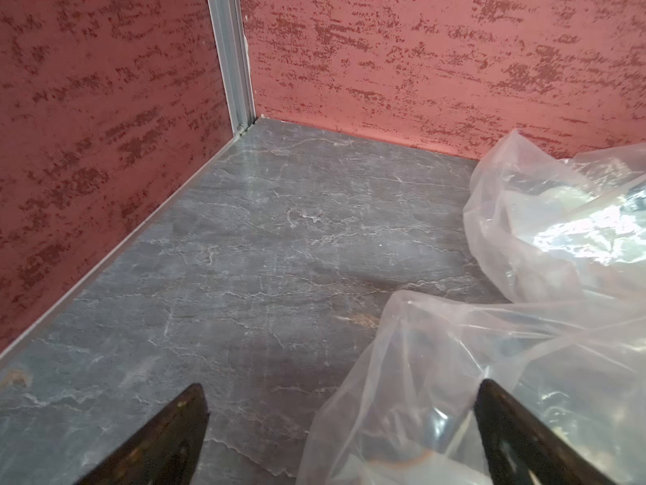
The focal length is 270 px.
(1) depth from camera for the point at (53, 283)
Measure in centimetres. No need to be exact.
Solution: 28 cm
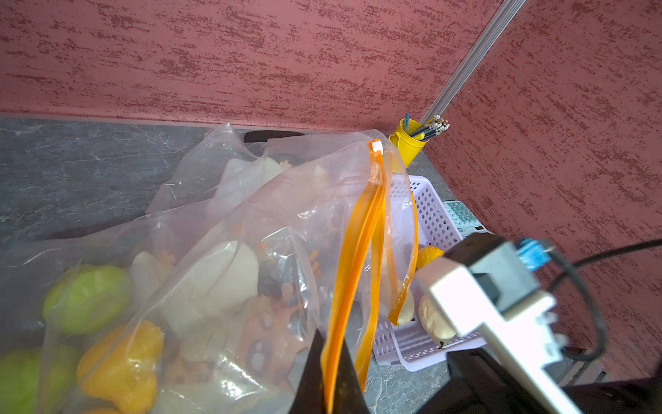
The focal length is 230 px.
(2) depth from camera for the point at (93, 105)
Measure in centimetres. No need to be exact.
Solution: 46 cm
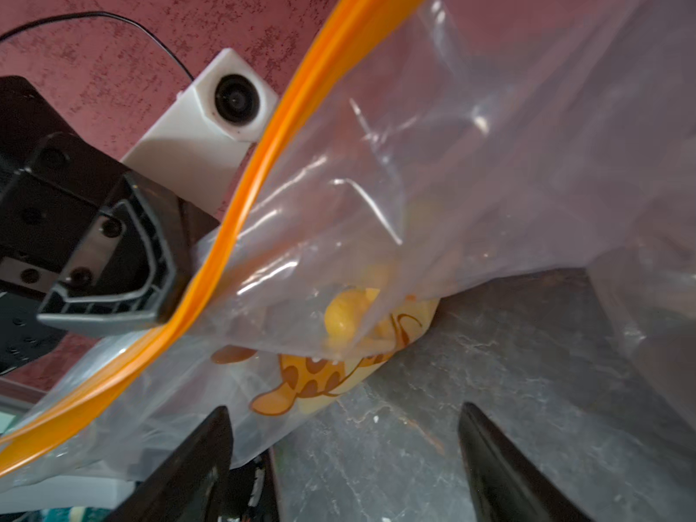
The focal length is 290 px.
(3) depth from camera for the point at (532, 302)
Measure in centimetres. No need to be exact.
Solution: 27 cm
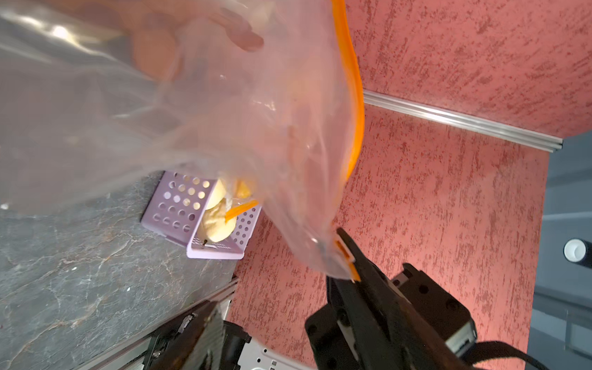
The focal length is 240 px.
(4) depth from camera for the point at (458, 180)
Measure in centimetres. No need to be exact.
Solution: 81 cm
